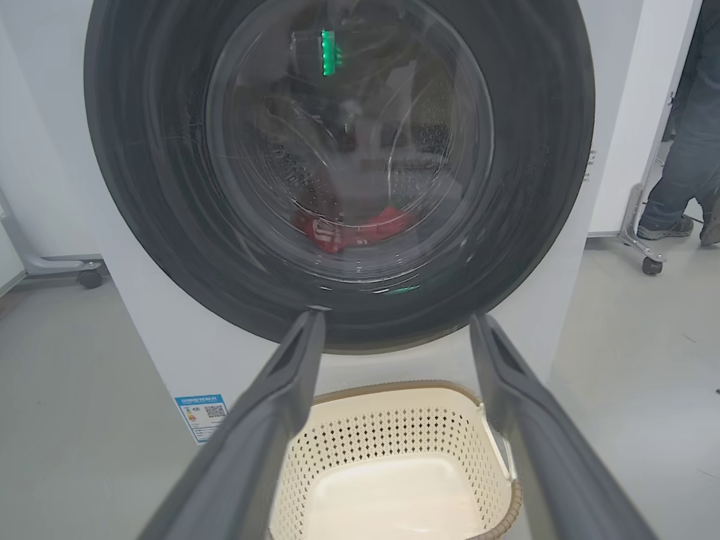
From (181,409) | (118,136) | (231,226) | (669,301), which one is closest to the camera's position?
(118,136)

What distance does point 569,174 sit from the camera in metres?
0.357

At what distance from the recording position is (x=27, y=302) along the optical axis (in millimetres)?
1113

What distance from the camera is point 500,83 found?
1.140ft

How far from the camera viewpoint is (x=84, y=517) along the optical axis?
53.7 cm

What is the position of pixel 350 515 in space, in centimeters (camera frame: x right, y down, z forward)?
(-1.4, 34.7, 49.4)

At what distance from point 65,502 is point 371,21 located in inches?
30.45

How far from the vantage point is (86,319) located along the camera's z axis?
1011mm

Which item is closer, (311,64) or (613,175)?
(311,64)

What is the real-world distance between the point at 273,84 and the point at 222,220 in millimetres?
152

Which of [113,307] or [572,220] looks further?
[113,307]

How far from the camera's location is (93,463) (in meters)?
0.618

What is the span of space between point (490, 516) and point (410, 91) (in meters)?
0.519

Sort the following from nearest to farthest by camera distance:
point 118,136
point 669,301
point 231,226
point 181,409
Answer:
point 118,136 < point 231,226 < point 181,409 < point 669,301

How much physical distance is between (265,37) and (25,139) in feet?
3.229

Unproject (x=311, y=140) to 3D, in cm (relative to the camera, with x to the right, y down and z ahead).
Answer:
(-5.5, -14.7, 43.5)

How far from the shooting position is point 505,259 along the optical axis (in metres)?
0.405

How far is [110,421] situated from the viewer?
2.277 feet

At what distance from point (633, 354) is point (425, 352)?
556 millimetres

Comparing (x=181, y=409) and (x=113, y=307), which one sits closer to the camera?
(x=181, y=409)

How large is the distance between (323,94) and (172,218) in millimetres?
203

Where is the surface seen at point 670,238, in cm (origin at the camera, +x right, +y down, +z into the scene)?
(113.6, -11.8, 120.5)

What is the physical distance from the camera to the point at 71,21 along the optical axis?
0.329m
